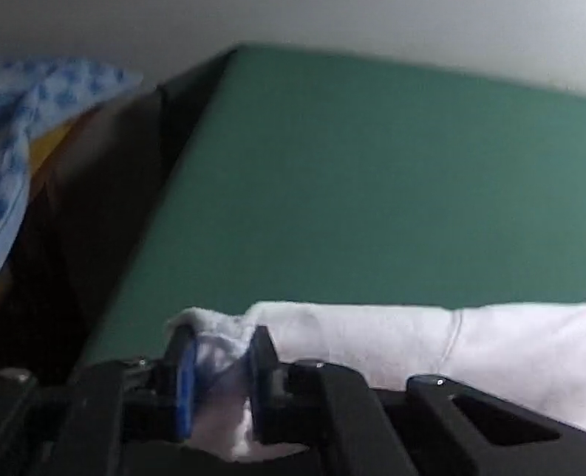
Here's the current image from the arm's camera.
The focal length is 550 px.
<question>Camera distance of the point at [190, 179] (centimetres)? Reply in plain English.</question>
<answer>In this image, the depth of the point at [190, 179] is roughly 42.8 cm.</answer>
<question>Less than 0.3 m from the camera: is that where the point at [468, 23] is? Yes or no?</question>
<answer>no</answer>
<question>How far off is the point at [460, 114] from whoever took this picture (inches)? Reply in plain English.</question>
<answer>The distance from the camera to the point at [460, 114] is 20.9 in.</answer>
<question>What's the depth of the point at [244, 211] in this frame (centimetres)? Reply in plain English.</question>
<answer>The point at [244, 211] lies at roughly 40.4 cm from the camera.</answer>
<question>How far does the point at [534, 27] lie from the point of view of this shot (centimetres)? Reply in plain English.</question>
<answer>The z-distance from the camera to the point at [534, 27] is 57.1 cm.</answer>
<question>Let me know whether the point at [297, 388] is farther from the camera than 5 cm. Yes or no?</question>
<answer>yes</answer>
